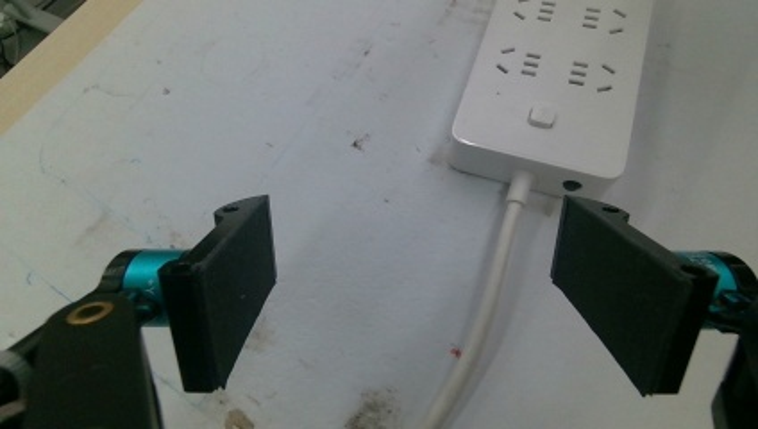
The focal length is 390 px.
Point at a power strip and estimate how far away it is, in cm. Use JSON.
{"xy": [546, 111], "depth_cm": 19.9}
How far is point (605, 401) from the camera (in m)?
0.172
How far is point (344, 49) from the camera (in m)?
0.278
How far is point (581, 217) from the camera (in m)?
0.097
